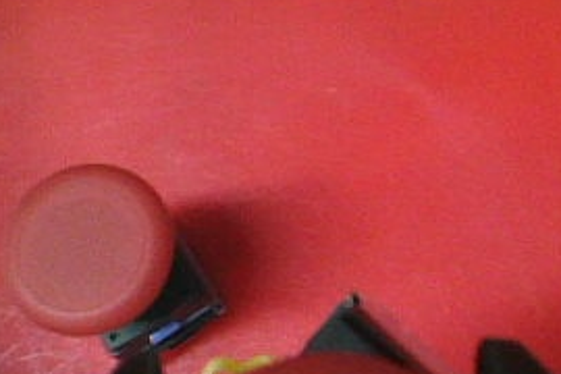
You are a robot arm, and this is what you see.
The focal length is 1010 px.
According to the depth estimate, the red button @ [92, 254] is 9 inches from the camera.
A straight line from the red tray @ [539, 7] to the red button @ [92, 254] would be 6 inches long.
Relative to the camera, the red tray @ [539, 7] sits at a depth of 12 inches.
